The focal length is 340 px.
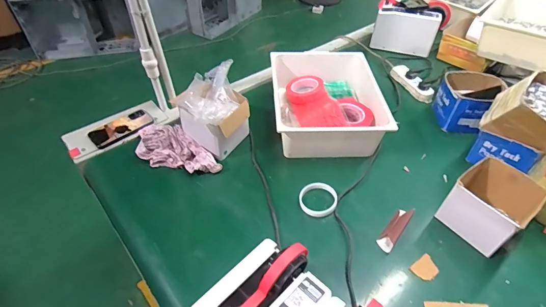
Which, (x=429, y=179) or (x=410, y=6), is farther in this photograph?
(x=410, y=6)

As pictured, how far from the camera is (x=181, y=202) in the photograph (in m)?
0.768

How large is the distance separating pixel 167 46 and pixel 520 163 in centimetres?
236.3

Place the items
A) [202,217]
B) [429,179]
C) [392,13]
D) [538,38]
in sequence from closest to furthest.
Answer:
1. [202,217]
2. [429,179]
3. [538,38]
4. [392,13]

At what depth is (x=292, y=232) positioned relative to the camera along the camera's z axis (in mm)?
719

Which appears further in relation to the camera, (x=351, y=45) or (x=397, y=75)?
(x=351, y=45)

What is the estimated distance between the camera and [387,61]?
1.203 meters

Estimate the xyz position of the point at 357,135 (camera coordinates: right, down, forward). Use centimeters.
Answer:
(19.8, -4.3, 80.0)

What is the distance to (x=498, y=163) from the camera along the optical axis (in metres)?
0.720

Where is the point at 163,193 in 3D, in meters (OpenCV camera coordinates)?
(-0.251, 0.092, 0.779)

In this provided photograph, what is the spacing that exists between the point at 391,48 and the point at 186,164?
89.6cm

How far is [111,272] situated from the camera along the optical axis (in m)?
1.423

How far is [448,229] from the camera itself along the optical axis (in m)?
0.730

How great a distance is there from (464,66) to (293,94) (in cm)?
65.6

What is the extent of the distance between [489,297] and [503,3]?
102.3 cm

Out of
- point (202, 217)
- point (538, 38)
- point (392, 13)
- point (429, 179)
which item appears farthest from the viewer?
point (392, 13)

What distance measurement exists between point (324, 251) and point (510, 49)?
0.827 meters

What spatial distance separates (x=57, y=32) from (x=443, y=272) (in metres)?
2.771

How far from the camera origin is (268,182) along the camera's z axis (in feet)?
2.682

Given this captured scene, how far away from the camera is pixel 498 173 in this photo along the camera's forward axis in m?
0.722

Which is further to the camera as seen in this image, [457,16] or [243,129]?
[457,16]

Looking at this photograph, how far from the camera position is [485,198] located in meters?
0.755

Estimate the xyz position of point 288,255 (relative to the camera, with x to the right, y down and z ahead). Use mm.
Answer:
(22, 152, 506)
